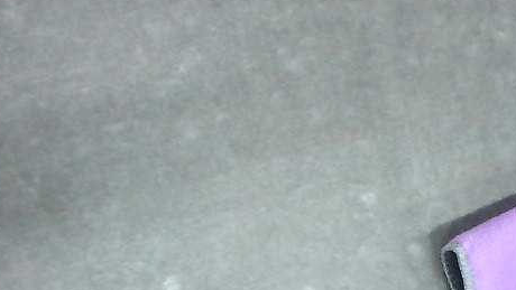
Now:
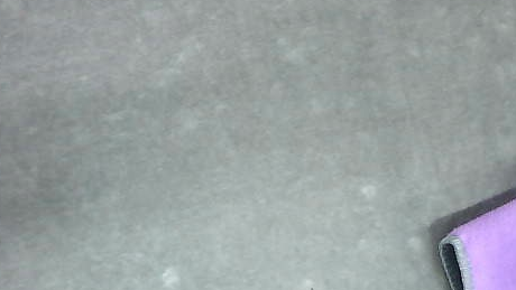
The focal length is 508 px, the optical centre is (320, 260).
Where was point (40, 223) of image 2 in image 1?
[42, 233]
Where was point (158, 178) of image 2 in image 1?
[159, 187]
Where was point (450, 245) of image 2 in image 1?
[452, 252]
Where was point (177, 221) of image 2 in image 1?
[178, 229]
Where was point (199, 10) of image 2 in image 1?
[199, 21]
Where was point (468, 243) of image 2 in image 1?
[470, 250]
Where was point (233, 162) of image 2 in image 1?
[234, 171]
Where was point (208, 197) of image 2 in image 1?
[208, 206]
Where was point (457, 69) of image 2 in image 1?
[455, 77]
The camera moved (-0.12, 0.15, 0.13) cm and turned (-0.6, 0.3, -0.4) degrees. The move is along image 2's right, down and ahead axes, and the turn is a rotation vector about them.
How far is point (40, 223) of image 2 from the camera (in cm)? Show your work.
In image 1: (42, 233)
Lens distortion: small
Without the rotation = (42, 233) rotated by (0.6, -0.3, 0.4) degrees = (39, 226)
Parallax in y = 226 - 223 = 3 px, too small to triangulate
Depth by eye ≈ 26.0 cm
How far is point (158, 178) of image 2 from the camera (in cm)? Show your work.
In image 1: (159, 187)
Lens distortion: small
Without the rotation = (159, 187) rotated by (0.6, -0.3, 0.4) degrees = (156, 180)
Parallax in x = 156 - 158 = -2 px, too small to triangulate
Depth by eye ≈ 27.7 cm
